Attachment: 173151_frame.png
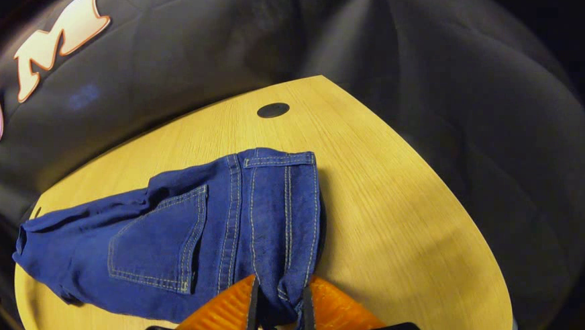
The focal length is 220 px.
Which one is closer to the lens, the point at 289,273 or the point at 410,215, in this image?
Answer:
point at 289,273
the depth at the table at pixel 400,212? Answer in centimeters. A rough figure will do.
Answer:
18
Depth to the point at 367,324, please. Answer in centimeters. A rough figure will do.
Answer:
7
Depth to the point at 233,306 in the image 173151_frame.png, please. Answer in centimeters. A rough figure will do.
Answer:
9
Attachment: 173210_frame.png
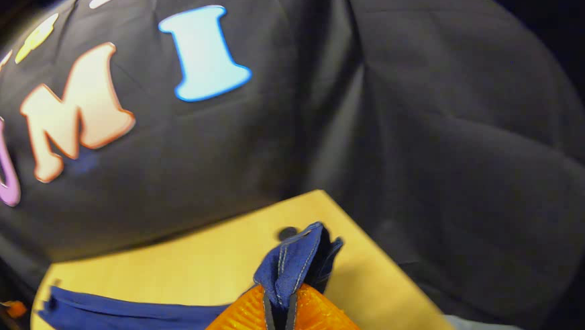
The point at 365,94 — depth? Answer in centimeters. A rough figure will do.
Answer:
65
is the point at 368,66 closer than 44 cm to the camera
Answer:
No.
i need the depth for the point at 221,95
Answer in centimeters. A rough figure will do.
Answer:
47
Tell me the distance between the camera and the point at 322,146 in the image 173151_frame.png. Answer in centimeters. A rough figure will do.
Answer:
28
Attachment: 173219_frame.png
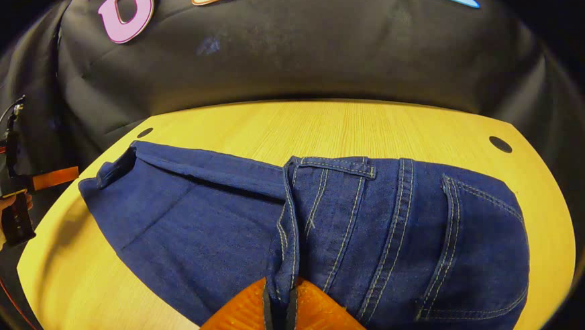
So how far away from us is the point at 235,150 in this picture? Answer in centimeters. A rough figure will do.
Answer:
31
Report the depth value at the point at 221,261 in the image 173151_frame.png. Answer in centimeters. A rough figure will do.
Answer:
14
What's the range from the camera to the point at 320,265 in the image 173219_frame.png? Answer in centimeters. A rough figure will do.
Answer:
12
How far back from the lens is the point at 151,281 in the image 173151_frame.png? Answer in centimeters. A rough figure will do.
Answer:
13
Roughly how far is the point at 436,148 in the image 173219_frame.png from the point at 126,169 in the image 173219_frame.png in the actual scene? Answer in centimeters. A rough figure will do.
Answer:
51
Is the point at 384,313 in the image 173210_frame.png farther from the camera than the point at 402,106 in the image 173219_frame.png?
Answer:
No.
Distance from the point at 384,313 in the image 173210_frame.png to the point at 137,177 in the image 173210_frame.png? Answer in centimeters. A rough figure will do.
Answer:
60
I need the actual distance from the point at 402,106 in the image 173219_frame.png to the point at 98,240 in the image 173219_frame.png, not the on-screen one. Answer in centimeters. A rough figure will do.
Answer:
57
